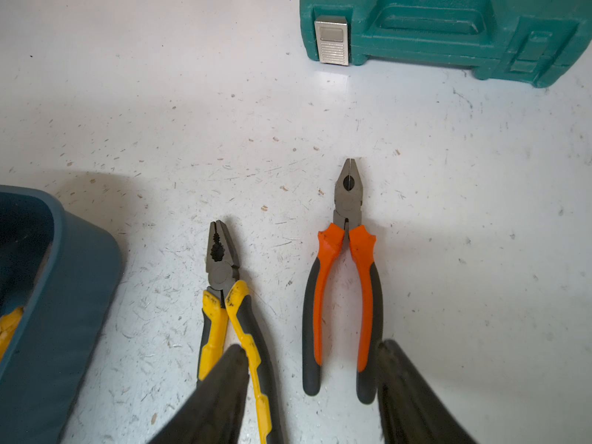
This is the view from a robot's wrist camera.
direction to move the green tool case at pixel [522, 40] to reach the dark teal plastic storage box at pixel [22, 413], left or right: left
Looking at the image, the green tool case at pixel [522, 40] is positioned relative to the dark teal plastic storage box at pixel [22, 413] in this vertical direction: up.
